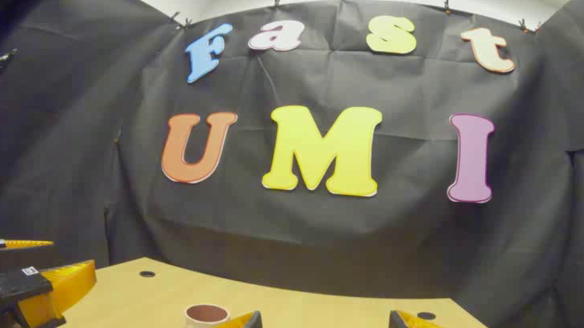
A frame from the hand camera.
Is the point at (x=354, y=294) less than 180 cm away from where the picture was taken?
Yes.

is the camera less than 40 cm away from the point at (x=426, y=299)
No.

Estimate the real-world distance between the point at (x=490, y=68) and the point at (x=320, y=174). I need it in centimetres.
Roughly 105.6 cm.

